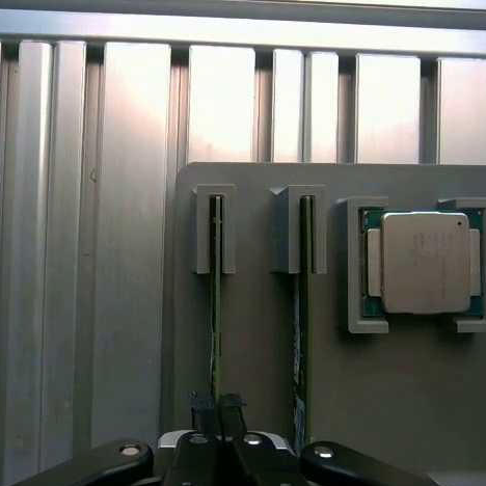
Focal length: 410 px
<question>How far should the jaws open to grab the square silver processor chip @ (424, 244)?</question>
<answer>3.8 centimeters</answer>
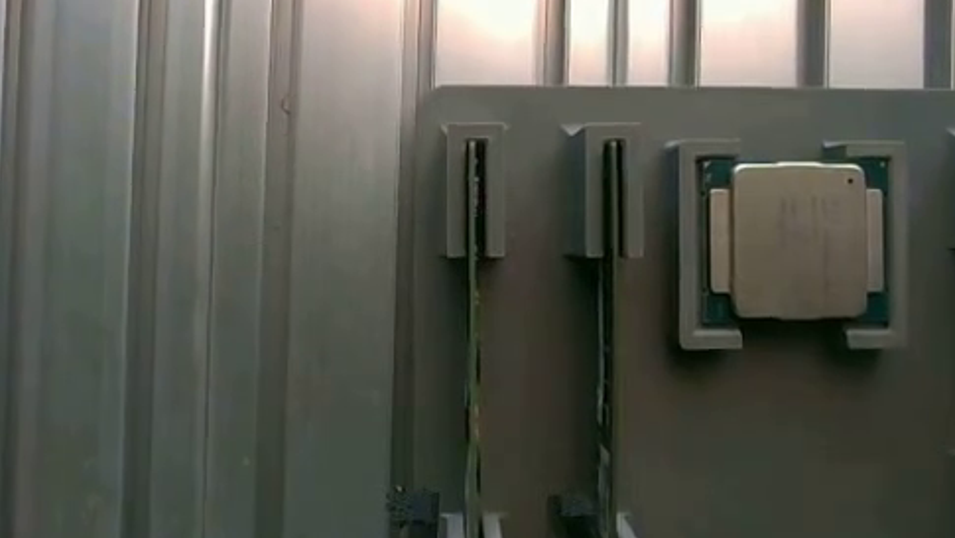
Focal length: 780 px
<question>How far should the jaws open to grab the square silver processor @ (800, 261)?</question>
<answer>4.4 centimeters</answer>
